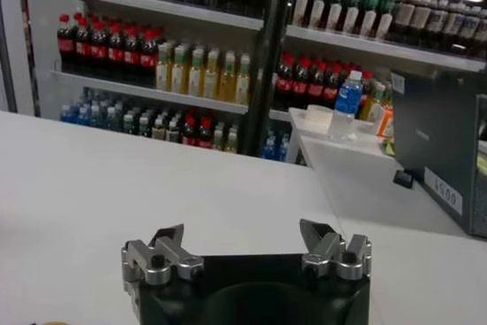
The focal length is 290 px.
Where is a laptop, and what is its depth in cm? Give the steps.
Position in the image: (437, 102)
Endpoints: (418, 76), (480, 236)
Span in pixels = sqrt((480 - 418)^2 + (236 - 76)^2) = 172 px
True span ≈ 31.9 cm
Depth = focal length * true span / span in pixels = 290 * 31.9 / 172 = 53.8 cm
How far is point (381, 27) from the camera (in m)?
1.20
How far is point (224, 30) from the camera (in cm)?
148.3
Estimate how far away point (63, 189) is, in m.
0.43
